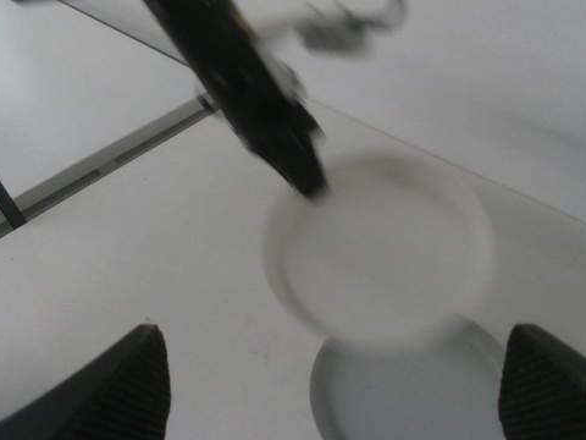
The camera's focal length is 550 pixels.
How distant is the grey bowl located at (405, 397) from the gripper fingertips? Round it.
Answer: 16 in
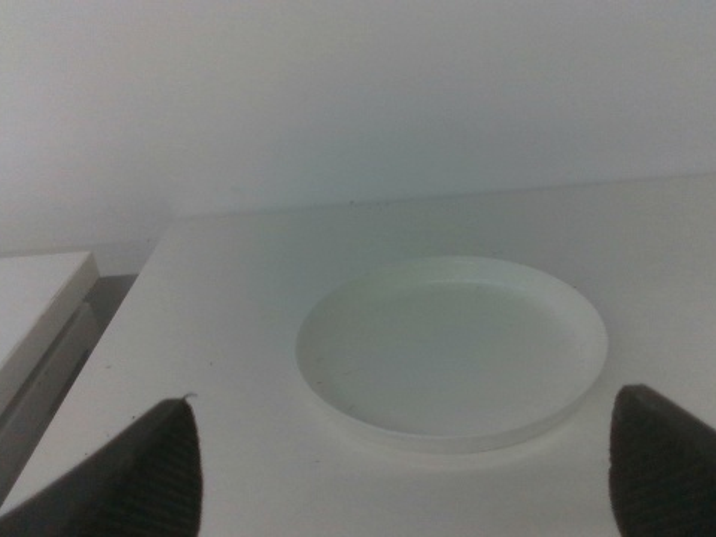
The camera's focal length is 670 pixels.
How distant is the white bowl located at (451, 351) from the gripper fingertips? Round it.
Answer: 12 in
